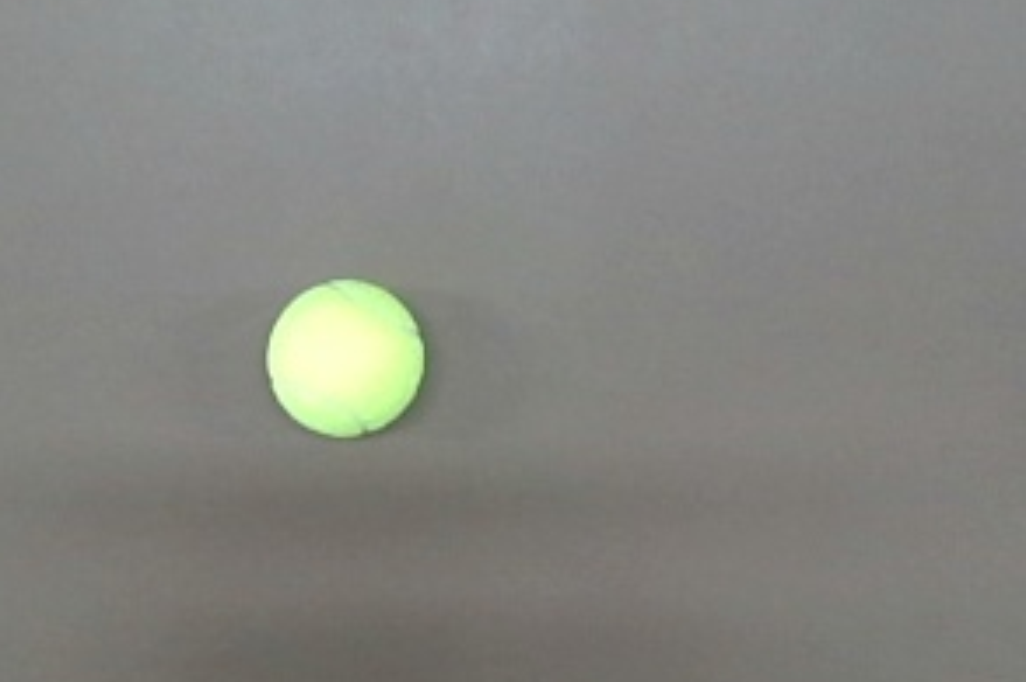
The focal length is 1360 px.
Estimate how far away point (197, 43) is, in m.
0.587
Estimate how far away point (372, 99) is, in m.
0.591
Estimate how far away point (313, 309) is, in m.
0.565
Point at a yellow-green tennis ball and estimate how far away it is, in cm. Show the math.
Location: (348, 337)
Opposite edges: (267, 358), (421, 358)
Span in the image = 421 - 267 = 154 px
Physical span: about 6.5 cm
Depth = focal length * physical span / span in the image = 1360 * 6.5 / 154 = 57.4 cm
